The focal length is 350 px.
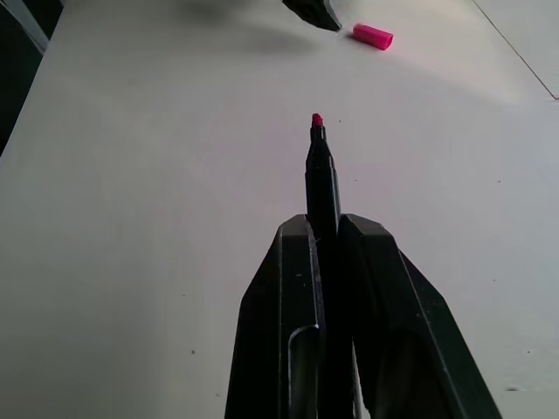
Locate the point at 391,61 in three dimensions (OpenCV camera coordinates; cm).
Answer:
(9.5, -12.0, 27.9)

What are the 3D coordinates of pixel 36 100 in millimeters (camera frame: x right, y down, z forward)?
(-180, -82, 257)

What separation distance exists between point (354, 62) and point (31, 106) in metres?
0.250

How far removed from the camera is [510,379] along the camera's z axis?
153 millimetres

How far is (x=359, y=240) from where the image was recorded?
0.238ft

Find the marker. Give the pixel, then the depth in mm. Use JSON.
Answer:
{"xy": [321, 170], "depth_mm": 95}

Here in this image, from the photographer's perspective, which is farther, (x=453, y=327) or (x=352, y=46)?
(x=352, y=46)

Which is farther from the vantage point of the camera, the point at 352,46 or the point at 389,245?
the point at 352,46

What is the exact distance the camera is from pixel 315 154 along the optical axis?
0.323 ft

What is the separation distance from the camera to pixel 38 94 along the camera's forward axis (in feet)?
0.856

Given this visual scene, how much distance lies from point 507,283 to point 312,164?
146mm

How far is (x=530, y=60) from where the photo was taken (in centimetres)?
27.9

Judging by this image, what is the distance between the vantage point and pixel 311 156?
99mm

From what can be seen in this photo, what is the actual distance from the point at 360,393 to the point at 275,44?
0.912 feet

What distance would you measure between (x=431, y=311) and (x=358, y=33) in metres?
0.289

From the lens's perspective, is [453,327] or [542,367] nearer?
[453,327]

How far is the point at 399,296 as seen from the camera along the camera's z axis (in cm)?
6.2

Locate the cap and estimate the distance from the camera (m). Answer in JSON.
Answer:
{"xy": [374, 36], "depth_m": 0.286}

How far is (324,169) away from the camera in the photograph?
3.75 inches
